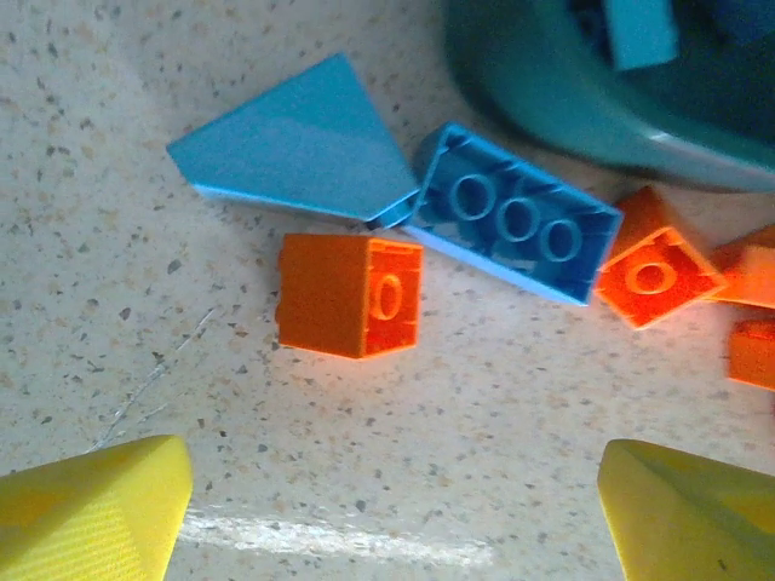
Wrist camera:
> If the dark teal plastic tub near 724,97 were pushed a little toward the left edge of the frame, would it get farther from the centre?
no
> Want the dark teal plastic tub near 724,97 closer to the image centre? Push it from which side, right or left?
right
